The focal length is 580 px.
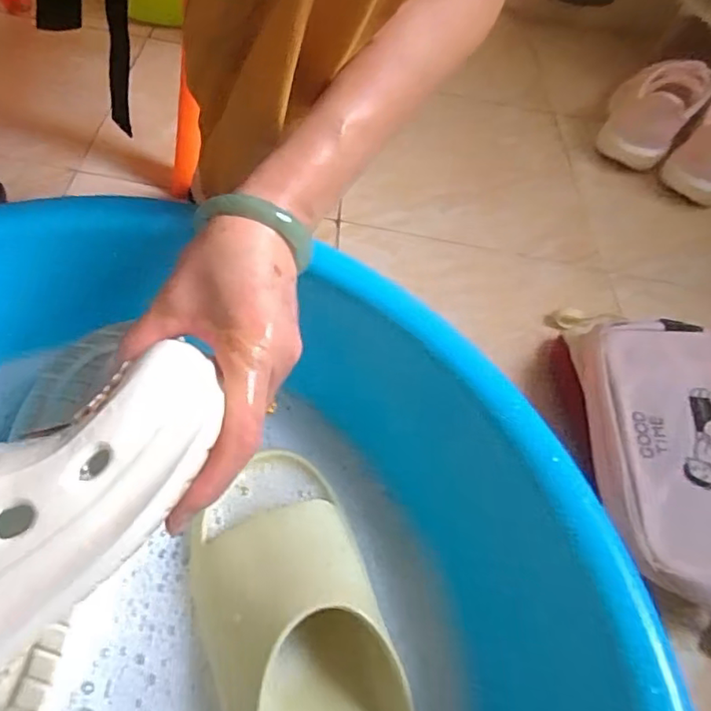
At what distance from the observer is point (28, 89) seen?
0.612 meters

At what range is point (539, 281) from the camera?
0.680m

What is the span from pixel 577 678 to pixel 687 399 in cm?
28.6

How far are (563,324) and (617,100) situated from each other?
1.356 feet

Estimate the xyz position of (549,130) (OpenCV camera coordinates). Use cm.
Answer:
(26.3, -32.3, 83.6)

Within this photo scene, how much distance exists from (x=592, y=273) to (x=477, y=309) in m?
0.150

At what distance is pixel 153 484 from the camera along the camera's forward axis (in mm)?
236

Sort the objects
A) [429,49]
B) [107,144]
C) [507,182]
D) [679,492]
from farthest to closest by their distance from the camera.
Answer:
[507,182] → [107,144] → [679,492] → [429,49]

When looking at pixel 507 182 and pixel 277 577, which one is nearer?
pixel 277 577

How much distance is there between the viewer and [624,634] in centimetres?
31.1

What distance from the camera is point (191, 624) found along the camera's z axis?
354 mm

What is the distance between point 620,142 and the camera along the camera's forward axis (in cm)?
82.5

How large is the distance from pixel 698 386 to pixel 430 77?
35.5 centimetres

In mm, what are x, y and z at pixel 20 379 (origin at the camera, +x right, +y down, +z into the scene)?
(-242, 17, 390)

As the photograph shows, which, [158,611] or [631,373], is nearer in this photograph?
[158,611]

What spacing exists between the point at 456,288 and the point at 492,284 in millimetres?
43

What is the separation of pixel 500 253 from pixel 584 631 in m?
0.451

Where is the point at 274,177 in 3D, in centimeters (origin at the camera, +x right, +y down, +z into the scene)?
(-4.3, -9.4, 28.7)

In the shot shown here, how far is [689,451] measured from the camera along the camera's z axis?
0.510 metres

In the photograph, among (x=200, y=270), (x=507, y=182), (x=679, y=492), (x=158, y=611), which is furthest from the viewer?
(x=507, y=182)

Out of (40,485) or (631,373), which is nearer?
(40,485)

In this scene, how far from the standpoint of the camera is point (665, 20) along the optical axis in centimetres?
92.0

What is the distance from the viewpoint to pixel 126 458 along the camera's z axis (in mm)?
234
